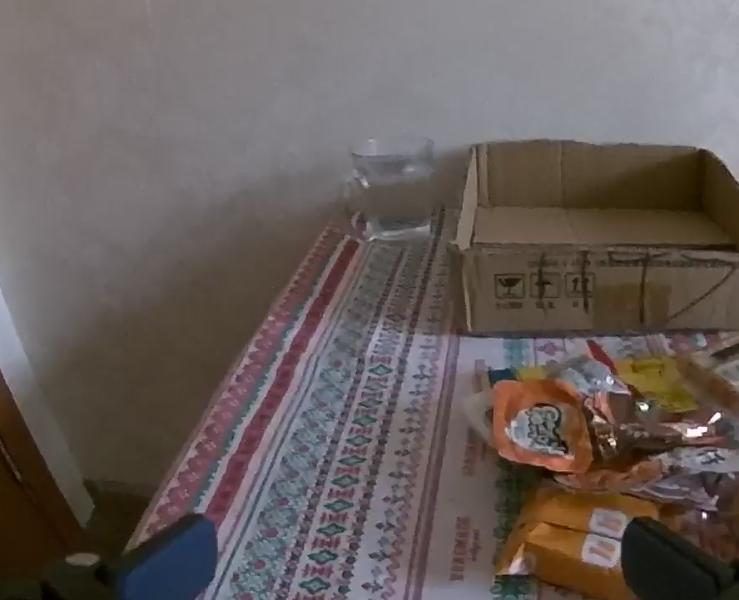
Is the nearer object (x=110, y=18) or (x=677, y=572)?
(x=677, y=572)

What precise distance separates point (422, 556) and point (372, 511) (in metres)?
0.042

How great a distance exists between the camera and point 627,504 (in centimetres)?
25.8

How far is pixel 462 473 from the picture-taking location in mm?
332

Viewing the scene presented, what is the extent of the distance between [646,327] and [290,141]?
0.437 m

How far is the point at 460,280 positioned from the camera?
0.430 metres

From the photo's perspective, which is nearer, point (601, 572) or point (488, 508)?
point (601, 572)

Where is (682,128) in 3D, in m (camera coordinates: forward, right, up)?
(0.581, 0.326, 0.191)

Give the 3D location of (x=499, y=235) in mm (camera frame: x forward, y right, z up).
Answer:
(579, 123, 63)

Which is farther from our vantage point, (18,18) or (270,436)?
(18,18)

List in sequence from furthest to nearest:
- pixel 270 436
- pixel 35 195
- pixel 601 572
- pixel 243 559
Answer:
pixel 35 195
pixel 270 436
pixel 243 559
pixel 601 572

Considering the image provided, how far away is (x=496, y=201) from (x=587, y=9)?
9.05 inches

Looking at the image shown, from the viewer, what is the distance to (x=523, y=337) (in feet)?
1.456

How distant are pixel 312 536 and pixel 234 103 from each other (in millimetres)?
518

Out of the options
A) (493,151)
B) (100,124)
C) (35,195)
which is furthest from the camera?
(35,195)

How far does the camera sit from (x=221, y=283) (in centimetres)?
78.8

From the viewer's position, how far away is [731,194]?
50.1cm

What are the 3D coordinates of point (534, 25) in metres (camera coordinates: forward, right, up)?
(0.568, 0.160, 0.282)

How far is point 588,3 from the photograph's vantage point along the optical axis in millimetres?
545

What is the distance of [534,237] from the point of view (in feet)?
1.880

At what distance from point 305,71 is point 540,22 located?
25.1 cm

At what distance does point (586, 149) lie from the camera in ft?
1.982

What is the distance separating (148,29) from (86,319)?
43.7cm
